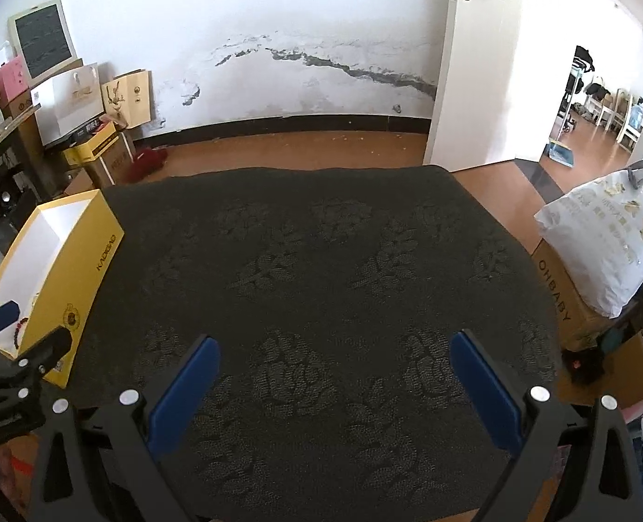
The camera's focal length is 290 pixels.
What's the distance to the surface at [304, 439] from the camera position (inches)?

9.7 inches

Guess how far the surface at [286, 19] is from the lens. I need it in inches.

41.8 inches

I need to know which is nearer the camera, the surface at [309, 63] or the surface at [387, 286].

The surface at [387, 286]

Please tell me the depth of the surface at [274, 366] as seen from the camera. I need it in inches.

11.8 inches

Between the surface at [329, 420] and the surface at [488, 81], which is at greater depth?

The surface at [488, 81]

